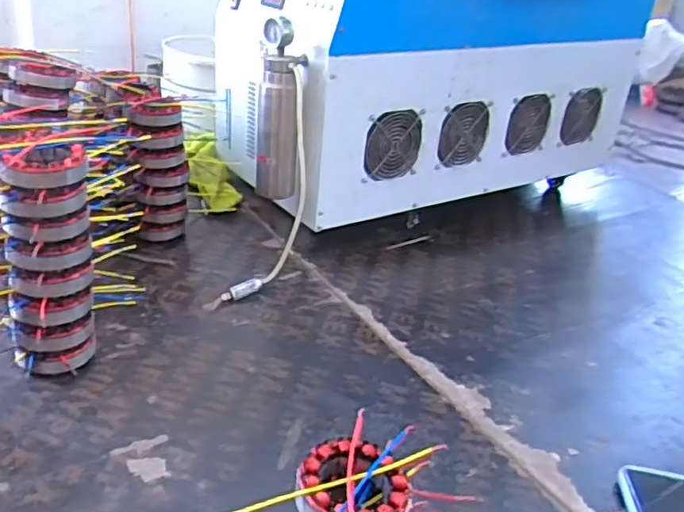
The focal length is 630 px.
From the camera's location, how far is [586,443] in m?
0.711

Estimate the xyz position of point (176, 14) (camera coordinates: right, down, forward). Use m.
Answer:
(-0.413, -0.604, 1.525)

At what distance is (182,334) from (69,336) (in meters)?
0.154

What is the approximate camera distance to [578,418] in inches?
29.73

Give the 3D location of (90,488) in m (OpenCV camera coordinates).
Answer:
(-0.231, 0.213, 0.578)

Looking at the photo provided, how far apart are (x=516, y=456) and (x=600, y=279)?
1.484 feet

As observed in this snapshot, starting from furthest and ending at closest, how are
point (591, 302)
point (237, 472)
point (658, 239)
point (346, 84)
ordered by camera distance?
point (658, 239) → point (591, 302) → point (346, 84) → point (237, 472)

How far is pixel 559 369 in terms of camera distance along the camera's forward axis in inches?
32.49

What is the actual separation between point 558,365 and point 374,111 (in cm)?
43.6

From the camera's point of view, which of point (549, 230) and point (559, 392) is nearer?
point (559, 392)

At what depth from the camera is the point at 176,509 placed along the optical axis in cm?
57.0

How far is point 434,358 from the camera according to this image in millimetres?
806

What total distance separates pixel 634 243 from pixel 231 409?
803 millimetres

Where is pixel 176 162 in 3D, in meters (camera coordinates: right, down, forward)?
(-0.251, -0.141, 0.940)

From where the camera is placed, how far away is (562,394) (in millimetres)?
788

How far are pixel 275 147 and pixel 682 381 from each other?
0.623 metres

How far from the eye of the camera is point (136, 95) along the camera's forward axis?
95.3 centimetres

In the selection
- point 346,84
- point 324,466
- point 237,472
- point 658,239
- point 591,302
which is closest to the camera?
point 324,466

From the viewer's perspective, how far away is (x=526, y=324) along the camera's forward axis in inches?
36.02

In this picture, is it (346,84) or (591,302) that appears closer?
(346,84)

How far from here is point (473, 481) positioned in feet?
2.122

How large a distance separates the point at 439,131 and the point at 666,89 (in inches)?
52.56

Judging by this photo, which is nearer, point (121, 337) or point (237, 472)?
point (237, 472)
